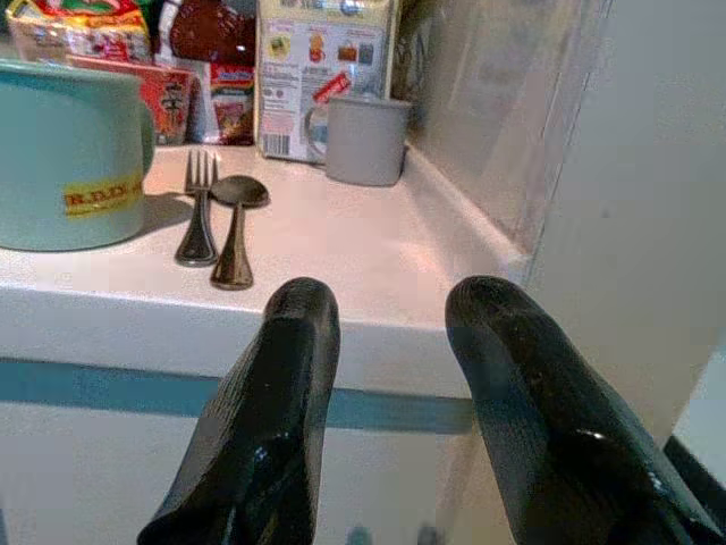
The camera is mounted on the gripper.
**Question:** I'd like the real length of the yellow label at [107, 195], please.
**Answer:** about 0.039 m

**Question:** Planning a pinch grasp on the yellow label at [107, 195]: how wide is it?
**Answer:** about 0.017 m

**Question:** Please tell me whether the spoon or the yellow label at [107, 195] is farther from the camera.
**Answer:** the spoon

